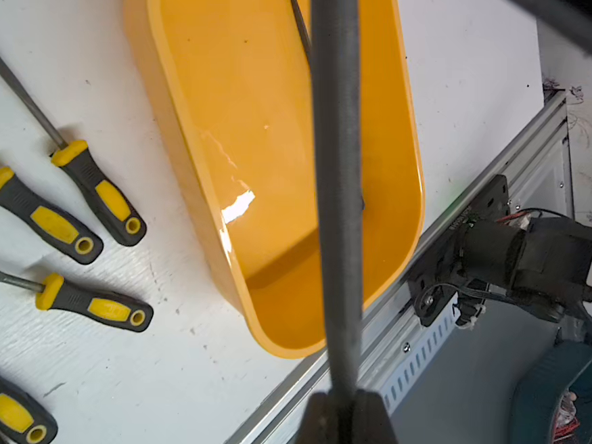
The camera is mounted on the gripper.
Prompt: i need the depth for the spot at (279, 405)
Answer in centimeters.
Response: Approximately 38.5 cm

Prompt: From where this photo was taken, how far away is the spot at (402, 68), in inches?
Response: Approximately 11.9 in

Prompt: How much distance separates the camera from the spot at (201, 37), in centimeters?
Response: Approximately 27.5 cm

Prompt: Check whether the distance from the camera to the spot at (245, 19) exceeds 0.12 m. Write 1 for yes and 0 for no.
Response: 1

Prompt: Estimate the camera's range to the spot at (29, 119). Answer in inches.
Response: Approximately 9.3 in

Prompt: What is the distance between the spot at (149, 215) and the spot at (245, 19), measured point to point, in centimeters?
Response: Approximately 13.0 cm

